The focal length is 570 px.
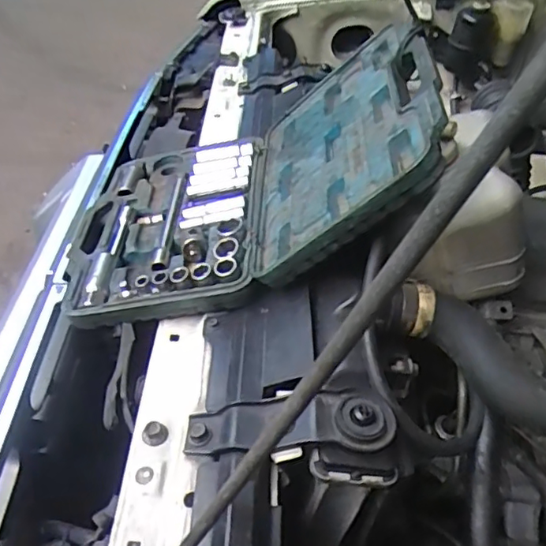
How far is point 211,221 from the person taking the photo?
542 mm

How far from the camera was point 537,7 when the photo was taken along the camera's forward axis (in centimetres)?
107.1

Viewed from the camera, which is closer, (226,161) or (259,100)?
(226,161)

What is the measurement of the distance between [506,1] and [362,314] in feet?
3.610

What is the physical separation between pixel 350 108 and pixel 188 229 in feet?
0.615

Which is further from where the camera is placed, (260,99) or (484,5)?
(484,5)

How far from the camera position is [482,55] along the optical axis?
1.124 metres

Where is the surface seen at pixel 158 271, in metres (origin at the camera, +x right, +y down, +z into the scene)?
(-0.101, -0.001, 0.502)

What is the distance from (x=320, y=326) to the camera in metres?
0.455

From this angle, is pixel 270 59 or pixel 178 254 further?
pixel 270 59

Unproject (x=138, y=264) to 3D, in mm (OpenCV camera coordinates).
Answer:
(-125, -8, 529)

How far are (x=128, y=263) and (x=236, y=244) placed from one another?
0.115 meters

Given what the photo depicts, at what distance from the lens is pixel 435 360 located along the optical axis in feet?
1.966

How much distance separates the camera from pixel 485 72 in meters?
1.088

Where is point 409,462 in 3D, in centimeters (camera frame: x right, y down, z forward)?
(9.5, 13.2, 39.8)

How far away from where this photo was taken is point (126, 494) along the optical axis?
39.2 centimetres

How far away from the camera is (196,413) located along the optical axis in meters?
0.423

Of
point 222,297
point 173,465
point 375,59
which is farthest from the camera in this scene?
point 375,59

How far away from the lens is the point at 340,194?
0.462 m

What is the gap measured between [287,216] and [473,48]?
2.704ft

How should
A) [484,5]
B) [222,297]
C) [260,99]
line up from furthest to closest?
[484,5] → [260,99] → [222,297]

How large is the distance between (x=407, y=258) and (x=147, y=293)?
36.2cm

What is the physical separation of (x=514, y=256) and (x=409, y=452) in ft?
0.672
